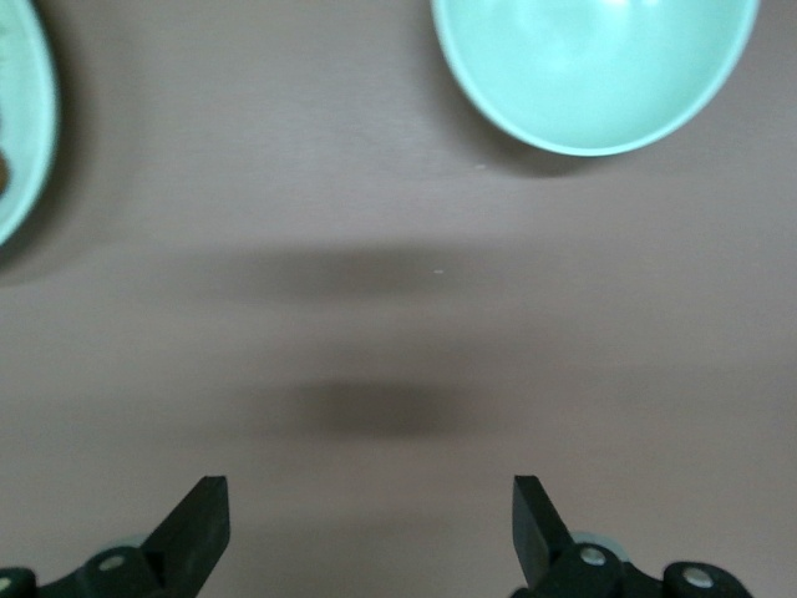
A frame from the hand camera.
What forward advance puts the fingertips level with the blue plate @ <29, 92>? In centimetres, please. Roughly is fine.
About 8 cm.
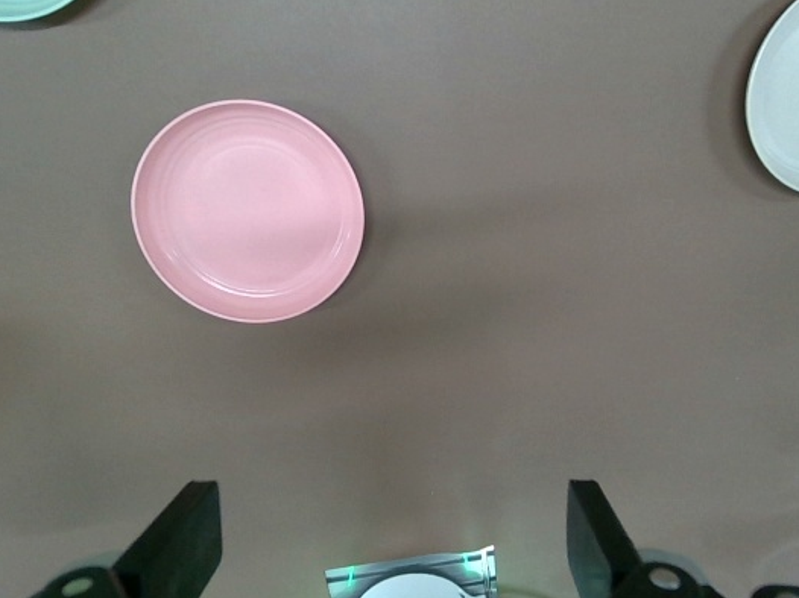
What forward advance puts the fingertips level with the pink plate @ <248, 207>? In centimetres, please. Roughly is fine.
About 38 cm.
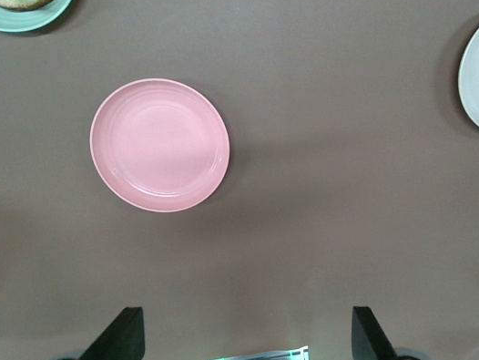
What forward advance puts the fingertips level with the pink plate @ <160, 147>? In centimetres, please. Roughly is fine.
About 38 cm.
